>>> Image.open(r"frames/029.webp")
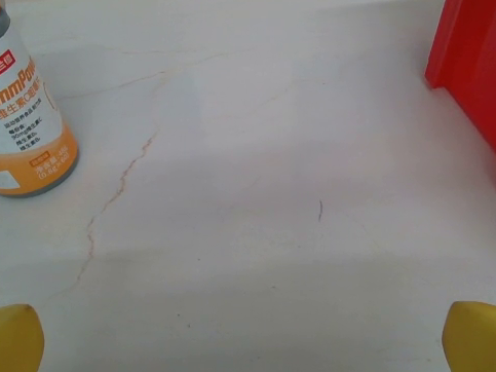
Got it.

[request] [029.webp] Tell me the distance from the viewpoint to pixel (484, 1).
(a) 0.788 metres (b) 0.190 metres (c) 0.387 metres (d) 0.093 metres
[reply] (b)
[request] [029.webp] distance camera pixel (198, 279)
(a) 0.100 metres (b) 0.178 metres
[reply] (b)
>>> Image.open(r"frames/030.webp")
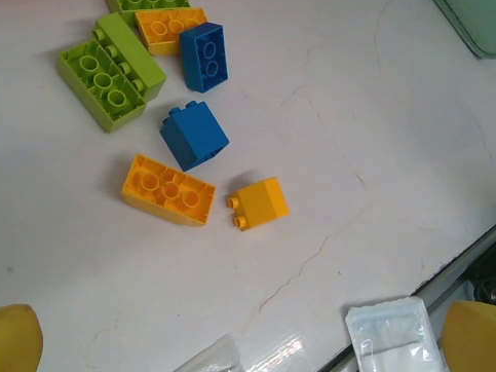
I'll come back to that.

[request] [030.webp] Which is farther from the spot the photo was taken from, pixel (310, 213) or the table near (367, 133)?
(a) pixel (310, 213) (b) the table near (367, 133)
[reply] (b)
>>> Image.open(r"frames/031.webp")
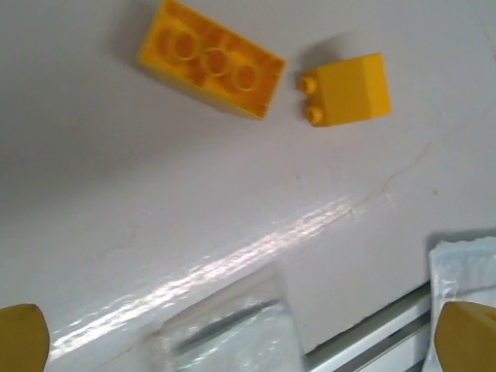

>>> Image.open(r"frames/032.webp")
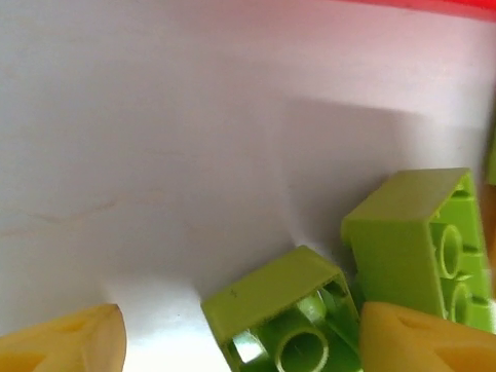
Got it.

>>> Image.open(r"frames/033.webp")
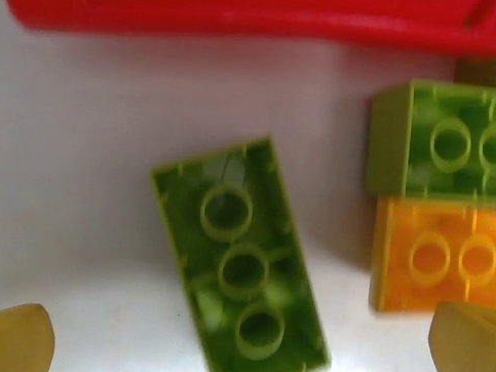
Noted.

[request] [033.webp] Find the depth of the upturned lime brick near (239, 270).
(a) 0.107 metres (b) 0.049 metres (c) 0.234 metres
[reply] (a)
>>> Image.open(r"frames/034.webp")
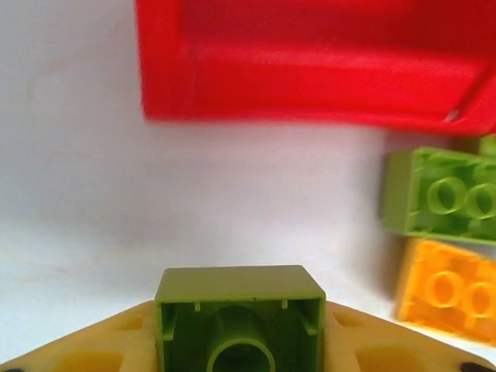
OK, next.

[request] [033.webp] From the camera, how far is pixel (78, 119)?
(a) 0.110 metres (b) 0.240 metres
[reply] (a)
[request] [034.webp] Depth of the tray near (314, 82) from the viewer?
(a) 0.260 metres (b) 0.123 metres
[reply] (b)
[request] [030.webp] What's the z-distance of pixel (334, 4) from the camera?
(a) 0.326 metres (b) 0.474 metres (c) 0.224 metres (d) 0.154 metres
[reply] (b)
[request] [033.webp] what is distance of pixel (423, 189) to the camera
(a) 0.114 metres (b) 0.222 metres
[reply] (a)
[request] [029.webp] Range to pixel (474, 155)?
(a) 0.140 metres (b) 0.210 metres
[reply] (b)
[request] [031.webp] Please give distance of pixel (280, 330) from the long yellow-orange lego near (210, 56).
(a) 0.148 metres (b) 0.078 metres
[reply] (a)
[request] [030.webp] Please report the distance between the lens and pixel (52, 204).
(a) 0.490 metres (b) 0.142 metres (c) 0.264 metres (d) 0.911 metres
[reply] (c)
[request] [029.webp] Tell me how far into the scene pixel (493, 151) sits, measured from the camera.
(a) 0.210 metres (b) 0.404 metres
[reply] (a)
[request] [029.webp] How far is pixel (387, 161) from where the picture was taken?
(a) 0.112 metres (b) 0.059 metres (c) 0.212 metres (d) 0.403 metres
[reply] (c)
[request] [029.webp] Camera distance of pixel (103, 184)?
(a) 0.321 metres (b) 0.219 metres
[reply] (b)
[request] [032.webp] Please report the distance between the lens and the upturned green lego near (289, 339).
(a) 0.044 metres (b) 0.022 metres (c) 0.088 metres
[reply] (c)
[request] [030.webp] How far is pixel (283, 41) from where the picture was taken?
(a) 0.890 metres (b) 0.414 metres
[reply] (b)
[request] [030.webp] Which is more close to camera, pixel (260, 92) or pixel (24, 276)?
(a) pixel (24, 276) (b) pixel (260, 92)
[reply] (a)
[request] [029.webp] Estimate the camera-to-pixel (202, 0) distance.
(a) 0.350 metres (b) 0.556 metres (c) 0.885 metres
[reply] (a)
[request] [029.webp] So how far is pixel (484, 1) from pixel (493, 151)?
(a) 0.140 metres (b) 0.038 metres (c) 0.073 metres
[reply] (c)
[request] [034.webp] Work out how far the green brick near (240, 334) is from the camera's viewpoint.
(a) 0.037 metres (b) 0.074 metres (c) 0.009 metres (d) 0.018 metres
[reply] (b)
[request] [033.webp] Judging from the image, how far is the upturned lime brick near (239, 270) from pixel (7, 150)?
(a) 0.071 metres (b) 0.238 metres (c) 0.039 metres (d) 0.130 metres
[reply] (a)
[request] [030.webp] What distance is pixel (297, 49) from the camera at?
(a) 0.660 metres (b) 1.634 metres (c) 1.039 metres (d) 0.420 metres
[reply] (d)
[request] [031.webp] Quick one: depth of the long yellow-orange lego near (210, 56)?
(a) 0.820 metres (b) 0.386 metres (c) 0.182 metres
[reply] (c)
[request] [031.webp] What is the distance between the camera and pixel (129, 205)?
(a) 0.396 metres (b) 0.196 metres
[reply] (b)
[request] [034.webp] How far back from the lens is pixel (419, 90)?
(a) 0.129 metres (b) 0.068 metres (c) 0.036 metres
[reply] (a)
